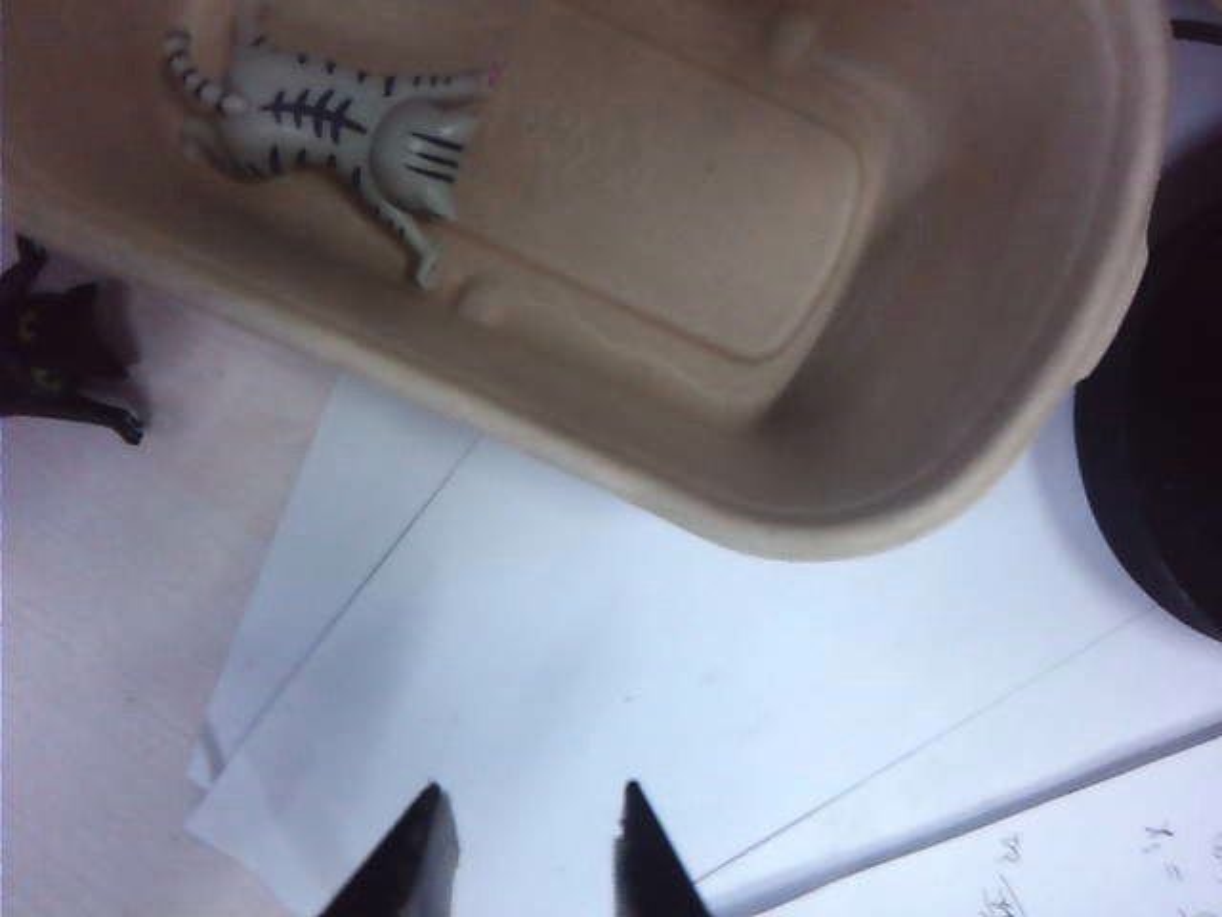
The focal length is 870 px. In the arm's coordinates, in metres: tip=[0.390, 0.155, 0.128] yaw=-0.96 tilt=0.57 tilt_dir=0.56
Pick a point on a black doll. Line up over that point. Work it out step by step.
Black doll: at (46, 342)
Going straight down, the gripper lands at: (568, 639)
Error right in the image ≈ -0.102 m
Error up in the image ≈ 0.058 m
Image right, in the arm's axes = (cos(yaw), sin(yaw)) = (cos(-0.96), sin(-0.96)) = (0.574, -0.819)
Image up, in the arm's axes = (-sin(yaw), cos(yaw)) = (0.819, 0.574)
Move = error right × image right + error up × image up = -0.102 × (0.574, -0.819) + 0.058 × (0.819, 0.574) = (-0.011, 0.117) m
New position = tip + move = (0.390, 0.155) + (-0.011, 0.117) = (0.379, 0.272) m
Length of the move = √((-0.011)² + 0.117²) = 0.118 m
Lined up before moving (within 0.02 m)? 0.118 ≥ 0.02, so no
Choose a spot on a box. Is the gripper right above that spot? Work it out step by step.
Box: at (915, 516)
Going straight down, the gripper lands at: (568, 639)
Error right in the image ≈ 0.054 m
Error up in the image ≈ 0.030 m
Image right, in the arm's axes = (cos(yaw), sin(yaw)) = (cos(-0.96), sin(-0.96)) = (0.574, -0.819)
Image up, in the arm's axes = (-sin(yaw), cos(yaw)) = (0.819, 0.574)
Move = error right × image right + error up × image up = 0.054 × (0.574, -0.819) + 0.030 × (0.819, 0.574) = (0.056, -0.027) m
New position = tip + move = (0.390, 0.155) + (0.056, -0.027) = (0.446, 0.128) m
Length of the move = √(0.056² + (-0.027)²) = 0.062 m
Lined up (within 0.02 m)? 0.062 ≥ 0.02, so no
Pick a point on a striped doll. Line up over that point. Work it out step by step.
Striped doll: at (335, 115)
Going straight down, the gripper lands at: (568, 639)
Error right in the image ≈ -0.044 m
Error up in the image ≈ 0.101 m
Image right, in the arm's axes = (cos(yaw), sin(yaw)) = (cos(-0.96), sin(-0.96)) = (0.574, -0.819)
Image up, in the arm's axes = (-sin(yaw), cos(yaw)) = (0.819, 0.574)
Move = error right × image right + error up × image up = -0.044 × (0.574, -0.819) + 0.101 × (0.819, 0.574) = (0.057, 0.094) m
New position = tip + move = (0.390, 0.155) + (0.057, 0.094) = (0.447, 0.249) m
Length of the move = √(0.057² + 0.094²) = 0.110 m
Lined up before moving (within 0.02 m)? 0.110 ≥ 0.02, so no
